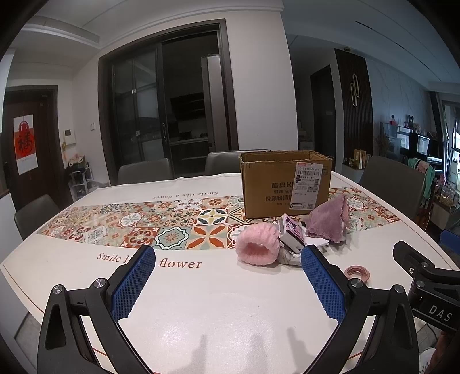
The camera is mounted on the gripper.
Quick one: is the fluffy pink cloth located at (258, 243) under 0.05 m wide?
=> no
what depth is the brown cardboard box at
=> 0.404 m
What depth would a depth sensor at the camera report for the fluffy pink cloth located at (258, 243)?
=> 0.279 m
